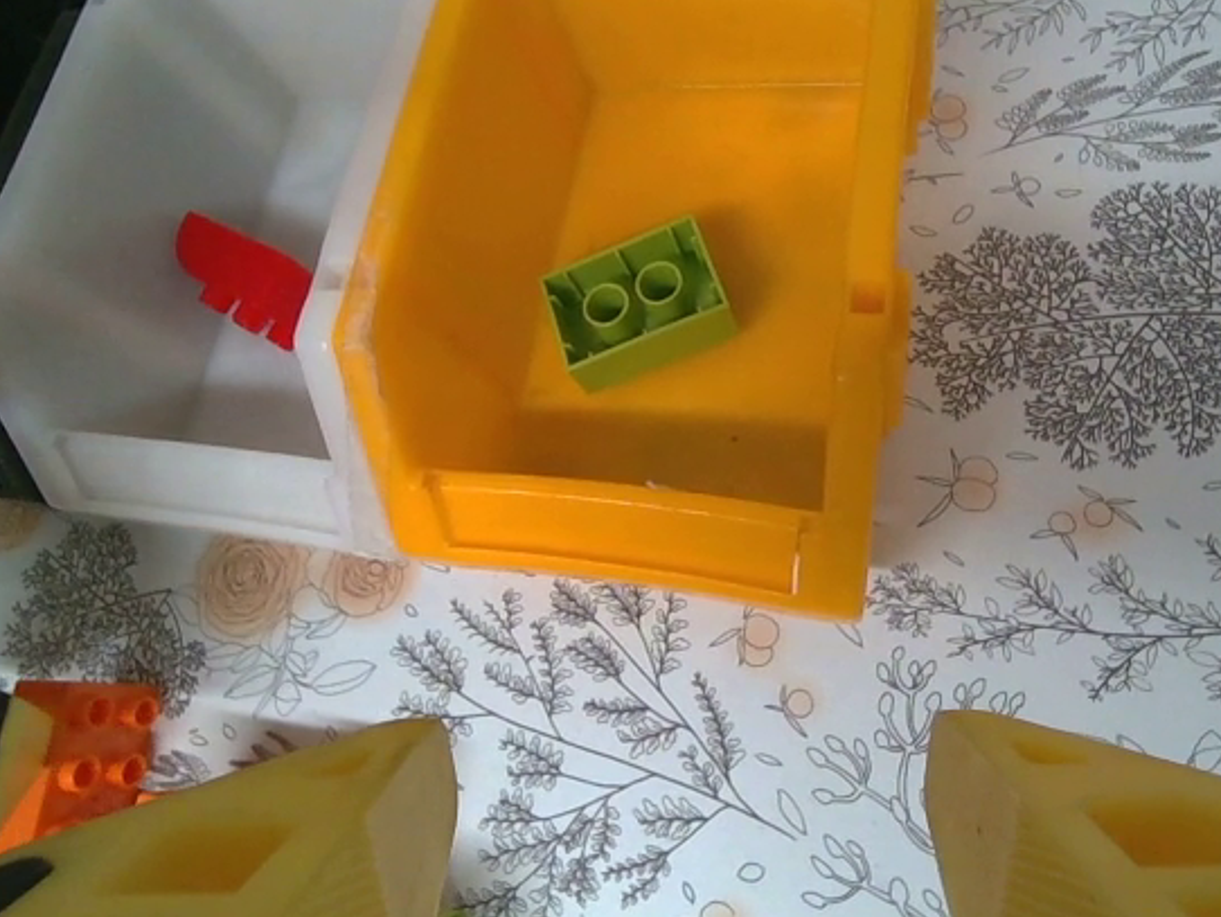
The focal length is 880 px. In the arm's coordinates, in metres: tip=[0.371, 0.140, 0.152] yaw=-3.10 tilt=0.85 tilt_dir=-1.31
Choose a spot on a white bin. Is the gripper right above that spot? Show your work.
White bin: pixel (179, 481)
Where the gripper would land: (824, 764)
Gap right in the picture ≈ -0.167 m
Gap up in the picture ≈ 0.076 m
Picture right, in the arm's axes = (cos(yaw), sin(yaw)) = (cos(-3.10), sin(-3.10)) = (-0.999, -0.042)
Picture up, in the arm's axes = (-sin(yaw), cos(yaw)) = (0.042, -0.999)
Move = gap right × picture right + gap up × picture up = -0.167 × (-0.999, -0.042) + 0.076 × (0.042, -0.999) = (0.170, -0.069) m
Target = tip + move = (0.371, 0.140) + (0.170, -0.069) = (0.541, 0.071) m
Distance to move = √(0.170² + (-0.069)²) = 0.183 m
Lined up (within 0.02 m)? 0.183 ≥ 0.02, so no
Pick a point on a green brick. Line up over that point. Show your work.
Green brick: pixel (640, 303)
Where the gripper would land: (824, 764)
Gap right in the picture ≈ -0.039 m
Gap up in the picture ≈ 0.122 m
Picture right, in the arm's axes = (cos(yaw), sin(yaw)) = (cos(-3.10), sin(-3.10)) = (-0.999, -0.042)
Picture up, in the arm's axes = (-sin(yaw), cos(yaw)) = (0.042, -0.999)
Move = gap right × picture right + gap up × picture up = -0.039 × (-0.999, -0.042) + 0.122 × (0.042, -0.999) = (0.044, -0.120) m
Target = tip + move = (0.371, 0.140) + (0.044, -0.120) = (0.415, 0.020) m
Distance to move = √(0.044² + (-0.120)²) = 0.128 m
Lined up to begin with (within 0.02 m)? 0.128 ≥ 0.02, so no
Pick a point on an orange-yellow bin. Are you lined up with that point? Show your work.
Orange-yellow bin: pixel (629, 523)
Where the gripper would land: (824, 764)
Gap right in the picture ≈ -0.036 m
Gap up in the picture ≈ 0.053 m
Picture right, in the arm's axes = (cos(yaw), sin(yaw)) = (cos(-3.10), sin(-3.10)) = (-0.999, -0.042)
Picture up, in the arm's axes = (-sin(yaw), cos(yaw)) = (0.042, -0.999)
Move = gap right × picture right + gap up × picture up = -0.036 × (-0.999, -0.042) + 0.053 × (0.042, -0.999) = (0.038, -0.051) m
Target = tip + move = (0.371, 0.140) + (0.038, -0.051) = (0.409, 0.089) m
Distance to move = √(0.038² + (-0.051)²) = 0.064 m
Lined up (within 0.02 m)? 0.064 ≥ 0.02, so no
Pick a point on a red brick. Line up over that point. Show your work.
Red brick: pixel (244, 271)
Where the gripper would land: (824, 764)
Gap right in the picture ≈ -0.162 m
Gap up in the picture ≈ 0.144 m
Picture right, in the arm's axes = (cos(yaw), sin(yaw)) = (cos(-3.10), sin(-3.10)) = (-0.999, -0.042)
Picture up, in the arm's axes = (-sin(yaw), cos(yaw)) = (0.042, -0.999)
Move = gap right × picture right + gap up × picture up = -0.162 × (-0.999, -0.042) + 0.144 × (0.042, -0.999) = (0.168, -0.137) m
Target = tip + move = (0.371, 0.140) + (0.168, -0.137) = (0.539, 0.003) m
Distance to move = √(0.168² + (-0.137)²) = 0.217 m
Lined up to begin with (within 0.02 m)? 0.217 ≥ 0.02, so no
